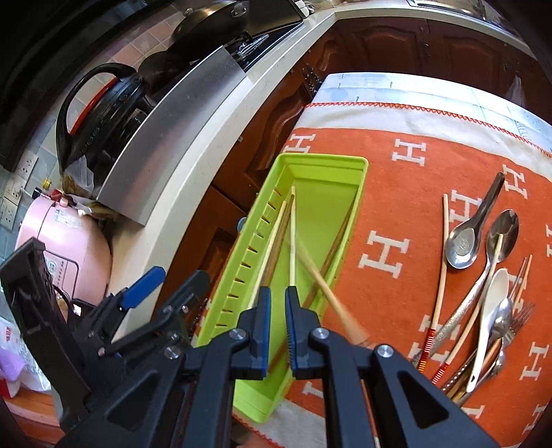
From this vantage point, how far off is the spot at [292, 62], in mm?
Approximately 341 millimeters.

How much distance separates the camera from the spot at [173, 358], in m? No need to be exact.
Estimated at 0.06 meters.

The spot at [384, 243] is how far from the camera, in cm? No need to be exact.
Roughly 21 centimeters from the viewpoint.

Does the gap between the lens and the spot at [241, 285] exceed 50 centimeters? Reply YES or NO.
NO

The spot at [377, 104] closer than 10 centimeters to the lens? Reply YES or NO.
NO

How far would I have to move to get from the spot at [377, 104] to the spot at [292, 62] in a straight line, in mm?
Roughly 217 millimeters in a straight line.

